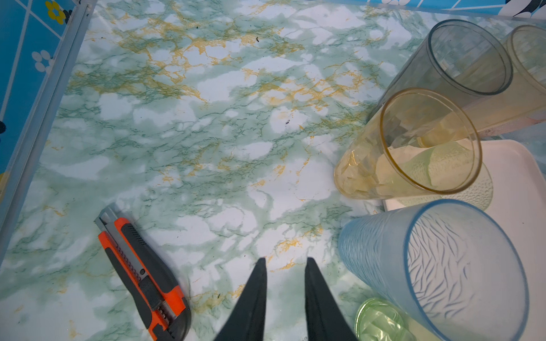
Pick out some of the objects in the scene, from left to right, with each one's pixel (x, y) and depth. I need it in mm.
- orange black utility knife: [161, 303]; 198 mm
- green transparent cup: [376, 319]; 224 mm
- amber transparent cup: [420, 142]; 199 mm
- blue plastic cup: [447, 264]; 169 mm

